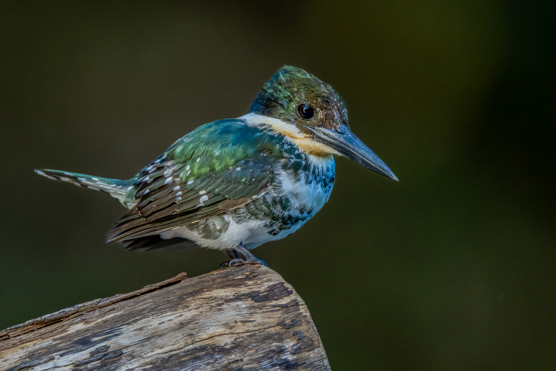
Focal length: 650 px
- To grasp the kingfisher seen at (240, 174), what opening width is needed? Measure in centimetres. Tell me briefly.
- The real width of the kingfisher seen at (240, 174) is roughly 7 cm.
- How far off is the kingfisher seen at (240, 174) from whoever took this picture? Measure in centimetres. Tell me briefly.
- The kingfisher seen at (240, 174) is at a depth of 30 cm.
